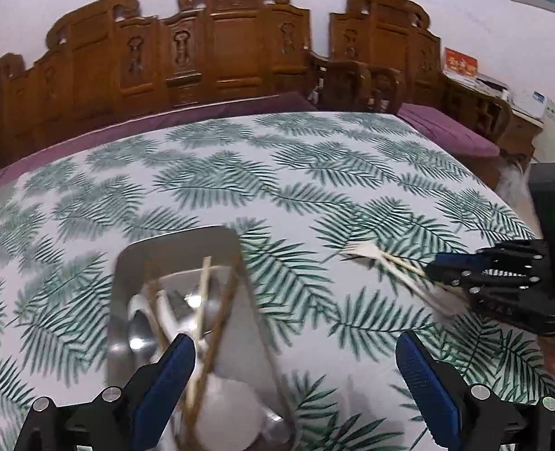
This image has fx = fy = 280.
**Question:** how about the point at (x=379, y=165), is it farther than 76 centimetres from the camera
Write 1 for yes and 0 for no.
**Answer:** 0

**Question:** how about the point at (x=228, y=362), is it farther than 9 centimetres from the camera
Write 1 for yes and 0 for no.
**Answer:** 1

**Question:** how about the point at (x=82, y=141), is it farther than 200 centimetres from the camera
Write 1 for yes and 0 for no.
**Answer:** 0

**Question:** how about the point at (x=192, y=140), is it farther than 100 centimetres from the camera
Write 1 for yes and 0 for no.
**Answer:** 0

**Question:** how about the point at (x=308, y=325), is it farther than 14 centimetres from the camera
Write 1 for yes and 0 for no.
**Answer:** 1

